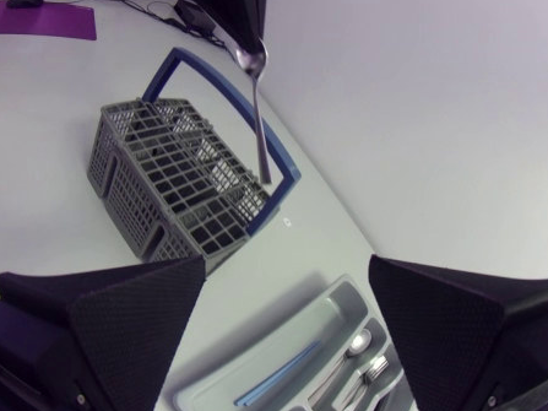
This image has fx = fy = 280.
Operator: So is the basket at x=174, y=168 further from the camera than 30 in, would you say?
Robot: nope
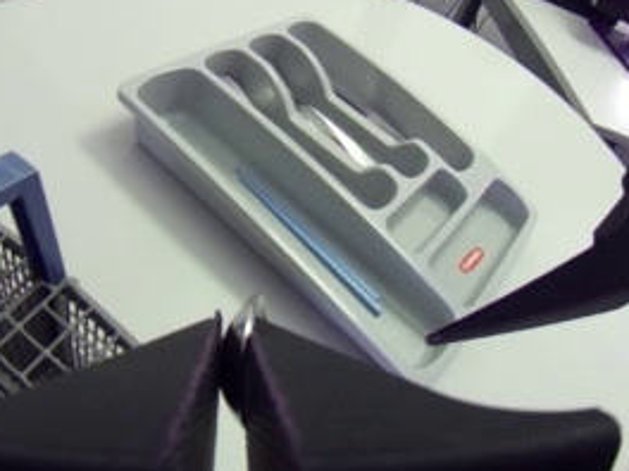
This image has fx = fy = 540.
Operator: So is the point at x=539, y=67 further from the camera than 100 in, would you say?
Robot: nope
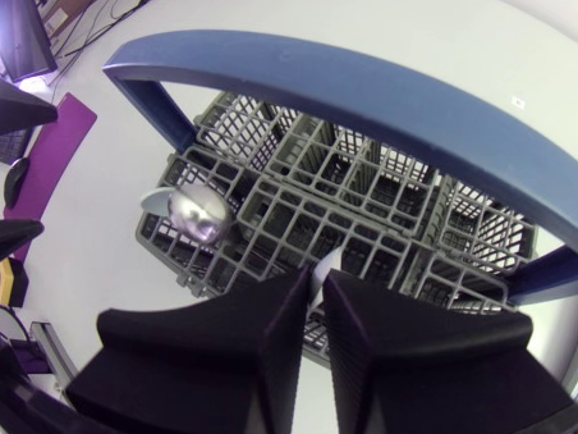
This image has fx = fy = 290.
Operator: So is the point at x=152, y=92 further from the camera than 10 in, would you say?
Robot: nope
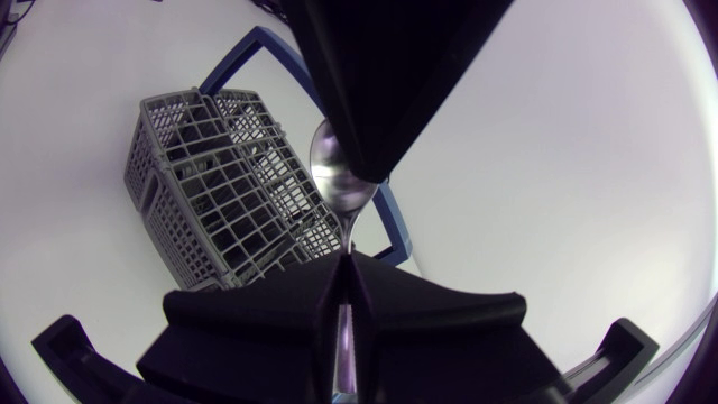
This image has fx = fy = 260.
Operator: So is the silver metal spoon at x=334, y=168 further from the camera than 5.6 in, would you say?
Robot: nope
